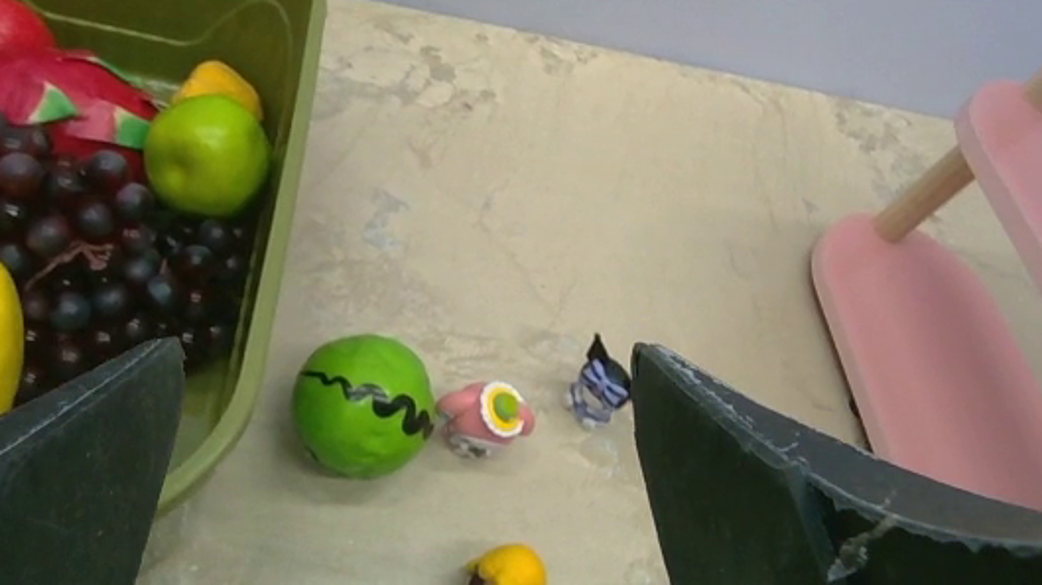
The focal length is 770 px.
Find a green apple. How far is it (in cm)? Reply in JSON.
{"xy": [207, 148], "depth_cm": 42.3}
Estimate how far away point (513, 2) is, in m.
0.752
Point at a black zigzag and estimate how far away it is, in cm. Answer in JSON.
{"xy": [418, 424], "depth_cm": 42.1}
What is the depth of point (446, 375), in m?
0.519
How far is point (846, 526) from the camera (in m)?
0.070
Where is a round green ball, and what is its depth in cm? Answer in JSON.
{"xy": [365, 408], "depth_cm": 40.5}
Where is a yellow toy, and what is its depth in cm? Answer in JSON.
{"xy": [509, 576], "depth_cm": 39.6}
